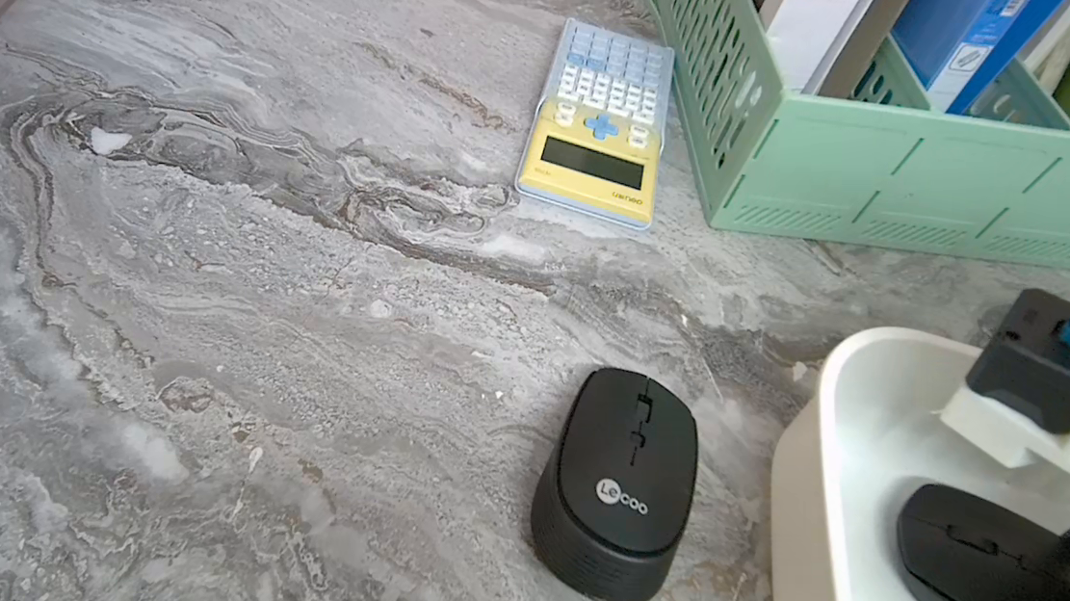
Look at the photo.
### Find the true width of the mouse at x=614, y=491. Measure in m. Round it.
0.06 metres

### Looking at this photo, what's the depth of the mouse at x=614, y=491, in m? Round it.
0.24 metres

